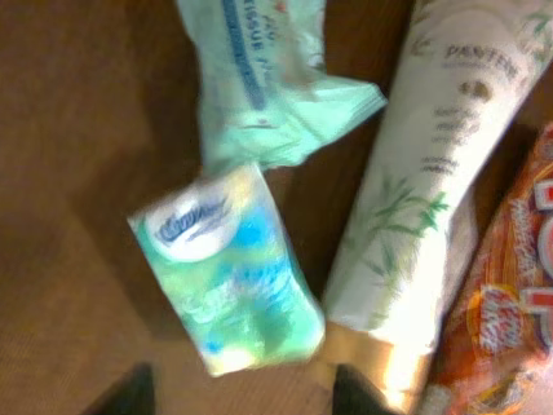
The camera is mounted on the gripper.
To be level with the red snack packet seen at (532, 266), the gripper must still advance 3.7 in.
The horizontal offset in the image from the tool tip to the small teal pack seen at (211, 237) is 0.5 in left.
Laterally, the red snack packet seen at (532, 266) lies away from the gripper tips by 5.2 in right.
